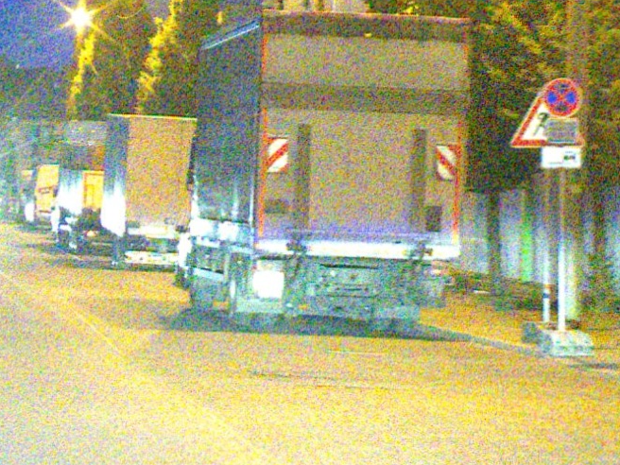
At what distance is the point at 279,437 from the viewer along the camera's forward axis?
20544 millimetres

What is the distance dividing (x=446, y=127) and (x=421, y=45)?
1.03 m

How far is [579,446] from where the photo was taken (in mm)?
20330

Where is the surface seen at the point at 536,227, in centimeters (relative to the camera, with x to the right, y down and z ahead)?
(414, -9, 5954)

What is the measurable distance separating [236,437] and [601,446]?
2288mm

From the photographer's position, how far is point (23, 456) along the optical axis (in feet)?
60.9

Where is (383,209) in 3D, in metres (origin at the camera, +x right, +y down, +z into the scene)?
(0.88, -0.27, 39.26)

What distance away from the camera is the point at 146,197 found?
70.2 m

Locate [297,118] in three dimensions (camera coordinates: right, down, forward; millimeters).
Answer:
(-151, -1360, 38923)

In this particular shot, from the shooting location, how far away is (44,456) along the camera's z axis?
18.6 meters

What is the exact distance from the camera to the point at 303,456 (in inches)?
747

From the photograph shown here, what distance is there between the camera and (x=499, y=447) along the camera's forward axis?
20.2 meters

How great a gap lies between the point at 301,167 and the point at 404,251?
5.34 ft

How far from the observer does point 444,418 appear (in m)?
22.8

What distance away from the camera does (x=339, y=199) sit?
3921 cm
